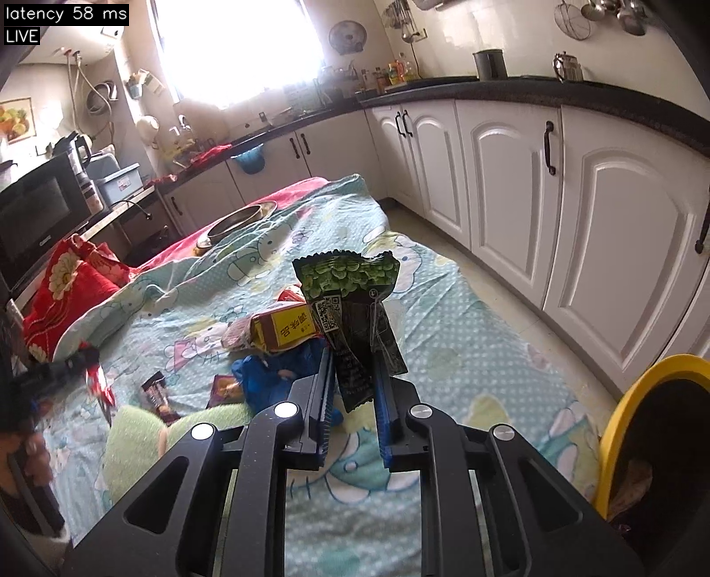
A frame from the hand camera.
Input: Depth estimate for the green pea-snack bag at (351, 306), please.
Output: 11.8 centimetres
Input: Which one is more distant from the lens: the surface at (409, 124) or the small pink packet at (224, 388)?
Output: the surface at (409, 124)
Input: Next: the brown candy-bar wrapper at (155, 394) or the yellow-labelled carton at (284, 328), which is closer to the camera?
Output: the yellow-labelled carton
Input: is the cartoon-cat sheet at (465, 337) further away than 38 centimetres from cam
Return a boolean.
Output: false
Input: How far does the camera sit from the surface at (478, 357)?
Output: 17.9 centimetres
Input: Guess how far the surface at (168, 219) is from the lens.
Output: 129.3 centimetres
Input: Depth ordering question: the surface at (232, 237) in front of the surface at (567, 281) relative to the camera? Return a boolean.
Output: true
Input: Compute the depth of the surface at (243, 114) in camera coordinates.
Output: 157.3 centimetres
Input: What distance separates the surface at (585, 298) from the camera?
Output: 50.4 centimetres
